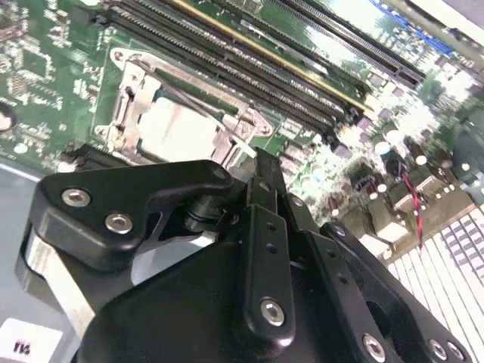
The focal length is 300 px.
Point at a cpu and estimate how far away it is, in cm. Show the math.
Location: (178, 131)
Edges: (140, 118), (213, 149)
Size in pixels = √((213 − 140)² + (149 − 118)²) = 79 px
True size ≈ 4.9 cm
Depth = focal length × true size ÷ size in pixels = 300 × 4.9 ÷ 79 = 18.6 cm
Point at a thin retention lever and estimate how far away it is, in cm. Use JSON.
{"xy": [192, 100], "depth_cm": 17.7}
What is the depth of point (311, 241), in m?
0.095
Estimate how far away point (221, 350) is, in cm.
5.9
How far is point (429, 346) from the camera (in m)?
0.075
